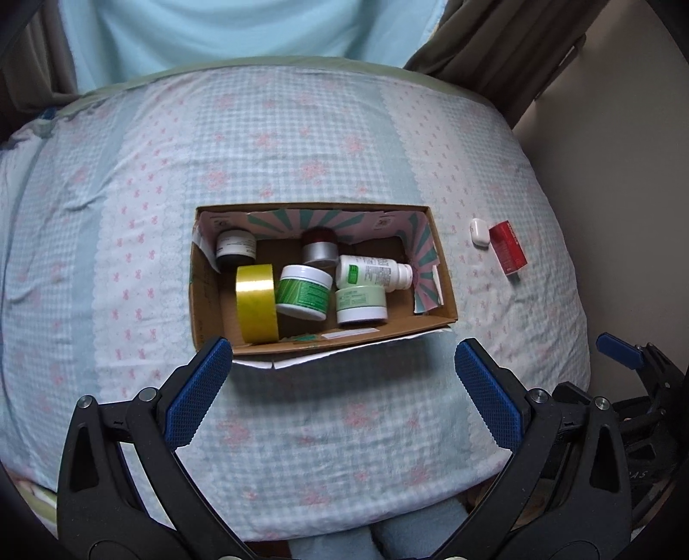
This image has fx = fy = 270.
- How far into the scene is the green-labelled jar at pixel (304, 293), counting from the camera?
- 312 mm
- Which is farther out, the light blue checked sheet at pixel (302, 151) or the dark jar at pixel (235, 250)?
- the light blue checked sheet
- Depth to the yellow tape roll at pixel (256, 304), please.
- 271 mm
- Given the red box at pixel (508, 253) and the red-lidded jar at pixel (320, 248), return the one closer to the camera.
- the red-lidded jar
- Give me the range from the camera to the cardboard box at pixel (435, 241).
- 348 mm
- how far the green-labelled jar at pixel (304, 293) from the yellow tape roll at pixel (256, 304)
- 62 mm
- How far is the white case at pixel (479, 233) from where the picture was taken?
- 477 mm
